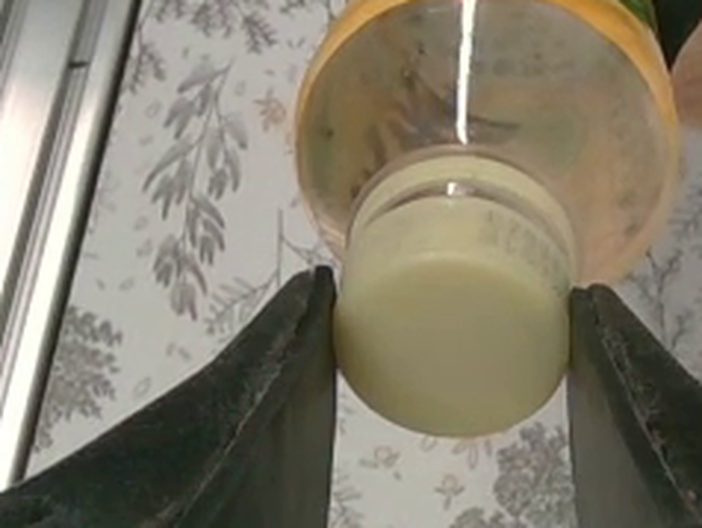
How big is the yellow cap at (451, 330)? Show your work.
True size ≈ 3.7 cm
Edges: (443, 435), (465, 153)
Size in the image = √((465 − 443)² + (435 − 153)²) = 283 px
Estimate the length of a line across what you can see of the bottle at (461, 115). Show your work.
True size ≈ 5.7 cm
Edges: (296, 136), (671, 89)
Size in the image = √((671 − 296)² + (136 − 89)²) = 378 px
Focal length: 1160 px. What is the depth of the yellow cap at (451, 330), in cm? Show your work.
Depth = focal length × true size ÷ size in the image = 1160 × 3.7 ÷ 283 = 15.2 cm
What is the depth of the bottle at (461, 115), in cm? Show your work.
Depth = focal length × true size ÷ size in the image = 1160 × 5.7 ÷ 378 = 17.5 cm
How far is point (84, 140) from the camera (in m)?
0.460
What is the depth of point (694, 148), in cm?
53.6
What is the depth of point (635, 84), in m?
0.172
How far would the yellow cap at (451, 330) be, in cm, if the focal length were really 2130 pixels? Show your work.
Depth = focal length × true size ÷ size in the image = 2130 × 3.7 ÷ 283 = 27.8 cm
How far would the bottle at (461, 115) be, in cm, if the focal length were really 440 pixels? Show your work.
Depth = focal length × true size ÷ size in the image = 440 × 5.7 ÷ 378 = 6.6 cm
